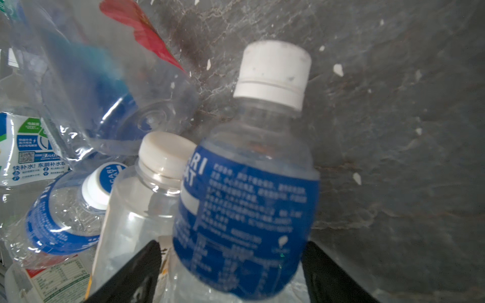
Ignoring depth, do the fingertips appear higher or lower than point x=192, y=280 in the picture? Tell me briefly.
In the picture, the fingertips appear higher than point x=192, y=280.
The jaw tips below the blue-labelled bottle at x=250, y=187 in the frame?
Yes.
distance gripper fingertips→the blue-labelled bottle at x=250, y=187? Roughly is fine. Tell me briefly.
From the end effector fingertips to the blue-labelled bottle at x=250, y=187 it is 56 mm.
